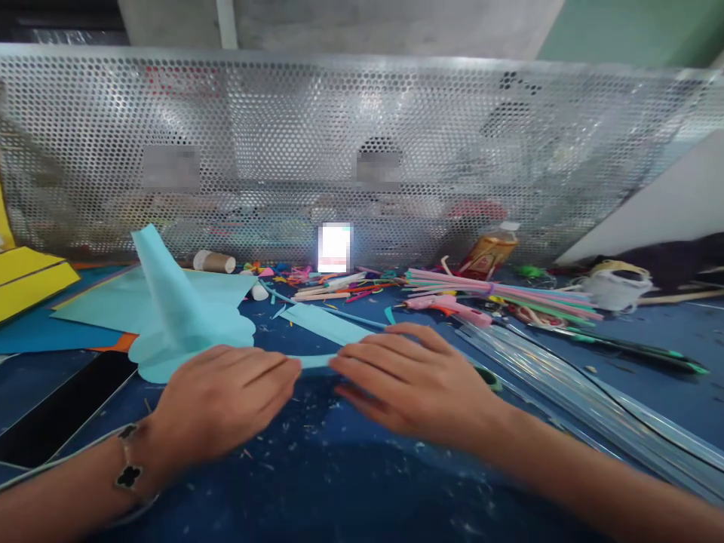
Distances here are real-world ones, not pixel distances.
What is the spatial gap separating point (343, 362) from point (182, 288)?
198mm

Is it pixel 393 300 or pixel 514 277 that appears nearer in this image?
pixel 393 300

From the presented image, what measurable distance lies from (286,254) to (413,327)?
1.559ft

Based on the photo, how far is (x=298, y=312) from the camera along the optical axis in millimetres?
419

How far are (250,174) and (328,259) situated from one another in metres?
0.780

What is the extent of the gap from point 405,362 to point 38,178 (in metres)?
1.424

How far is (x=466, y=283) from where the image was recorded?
0.548 m

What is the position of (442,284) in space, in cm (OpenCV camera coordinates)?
(15.4, 3.5, 54.4)

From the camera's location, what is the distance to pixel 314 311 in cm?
43.0

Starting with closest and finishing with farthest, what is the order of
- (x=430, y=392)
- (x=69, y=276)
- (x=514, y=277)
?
(x=430, y=392) → (x=69, y=276) → (x=514, y=277)

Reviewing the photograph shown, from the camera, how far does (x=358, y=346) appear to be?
22.8 centimetres

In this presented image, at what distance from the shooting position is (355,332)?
408 millimetres

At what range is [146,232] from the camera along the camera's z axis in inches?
6.62

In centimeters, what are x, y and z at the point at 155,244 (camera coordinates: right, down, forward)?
(-19.2, -3.4, 18.1)

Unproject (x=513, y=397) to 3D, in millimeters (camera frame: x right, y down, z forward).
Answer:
(179, 207, 357)

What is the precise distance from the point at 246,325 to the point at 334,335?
5.71 inches

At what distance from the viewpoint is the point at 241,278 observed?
0.437 metres

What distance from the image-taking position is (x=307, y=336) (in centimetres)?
37.5

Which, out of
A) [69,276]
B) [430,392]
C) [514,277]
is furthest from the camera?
[514,277]

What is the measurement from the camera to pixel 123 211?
2.318 feet

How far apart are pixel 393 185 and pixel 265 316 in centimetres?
86.3
